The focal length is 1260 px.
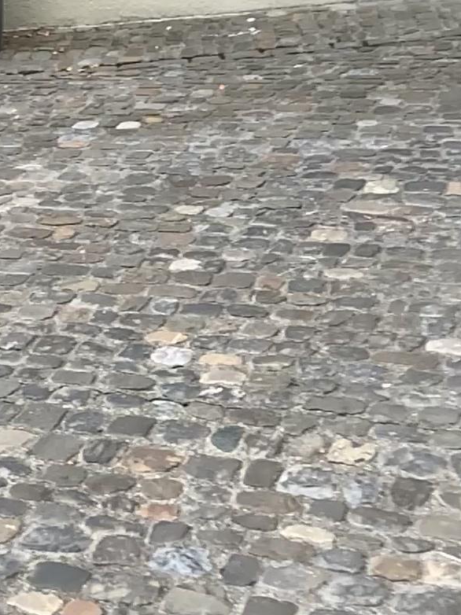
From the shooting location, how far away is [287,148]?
175 inches

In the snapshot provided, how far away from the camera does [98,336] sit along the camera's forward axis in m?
3.25

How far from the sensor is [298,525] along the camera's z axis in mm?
2449

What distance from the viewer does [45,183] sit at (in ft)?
14.3

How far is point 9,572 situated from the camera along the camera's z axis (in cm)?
239

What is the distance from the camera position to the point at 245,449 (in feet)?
8.90

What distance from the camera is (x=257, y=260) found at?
3589 millimetres

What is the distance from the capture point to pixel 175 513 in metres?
2.53

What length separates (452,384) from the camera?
113 inches
